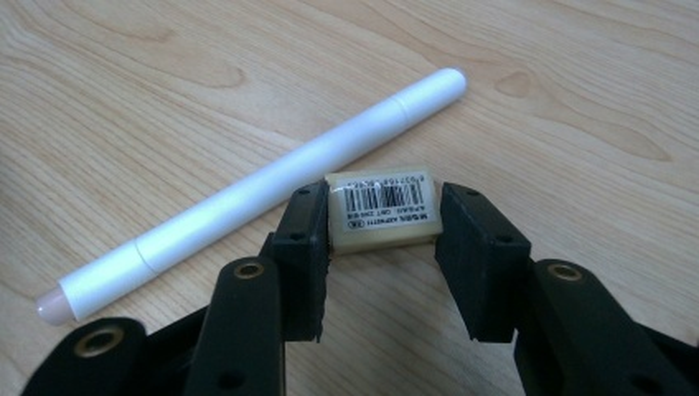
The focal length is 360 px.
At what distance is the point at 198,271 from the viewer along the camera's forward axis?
10.8 centimetres

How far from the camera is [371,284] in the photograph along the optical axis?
0.350 feet

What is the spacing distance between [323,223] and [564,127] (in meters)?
0.102

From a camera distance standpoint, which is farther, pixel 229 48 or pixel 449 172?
pixel 229 48

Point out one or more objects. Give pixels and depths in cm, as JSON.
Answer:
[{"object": "white pen", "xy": [248, 193], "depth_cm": 10.8}, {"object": "small cream eraser", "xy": [381, 210], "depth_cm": 10.4}]

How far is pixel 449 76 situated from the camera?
0.126 m

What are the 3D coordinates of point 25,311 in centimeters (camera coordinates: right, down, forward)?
(-9.4, 3.3, 10.3)

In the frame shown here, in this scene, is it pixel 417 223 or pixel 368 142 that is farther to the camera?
pixel 368 142

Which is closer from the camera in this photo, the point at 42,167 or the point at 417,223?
the point at 417,223

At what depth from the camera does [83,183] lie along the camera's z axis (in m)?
0.121

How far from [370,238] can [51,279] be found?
96mm

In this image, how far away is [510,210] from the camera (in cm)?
11.7

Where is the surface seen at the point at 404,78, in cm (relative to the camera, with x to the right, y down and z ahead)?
(2.2, -4.7, 14.1)

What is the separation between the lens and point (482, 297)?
0.237 feet

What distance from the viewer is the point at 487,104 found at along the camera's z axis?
13.6 cm

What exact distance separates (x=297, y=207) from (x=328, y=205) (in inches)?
0.51

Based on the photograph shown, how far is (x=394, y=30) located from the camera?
0.499 ft

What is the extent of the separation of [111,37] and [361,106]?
0.366 feet
